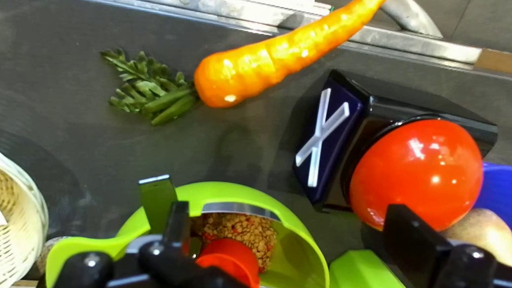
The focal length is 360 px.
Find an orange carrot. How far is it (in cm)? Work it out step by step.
Position in the image: (237, 72)
Endpoints: (197, 90), (363, 25)
Span in the image = sqrt((363 - 197)**2 + (90 - 25)**2) = 178 px
Real span ~ 11.8 cm
Depth = focal length * real span / span in the image = 360 * 11.8 / 178 = 23.9 cm
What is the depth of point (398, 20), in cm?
36.4
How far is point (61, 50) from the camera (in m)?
0.271
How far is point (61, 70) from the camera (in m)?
0.279
